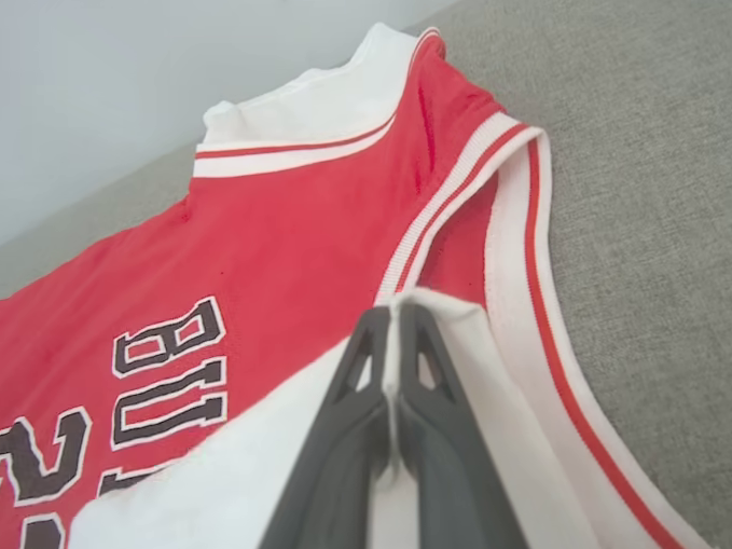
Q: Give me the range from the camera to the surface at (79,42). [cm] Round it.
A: 48
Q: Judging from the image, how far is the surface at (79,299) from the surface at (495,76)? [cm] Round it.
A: 25
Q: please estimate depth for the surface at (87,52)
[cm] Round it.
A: 49
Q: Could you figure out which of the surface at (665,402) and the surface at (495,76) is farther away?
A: surface at (495,76)
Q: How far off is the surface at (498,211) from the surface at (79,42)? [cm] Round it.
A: 46
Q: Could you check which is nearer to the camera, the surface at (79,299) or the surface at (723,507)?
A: surface at (723,507)
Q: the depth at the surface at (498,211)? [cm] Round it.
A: 19
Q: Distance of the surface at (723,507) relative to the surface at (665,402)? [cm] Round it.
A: 3
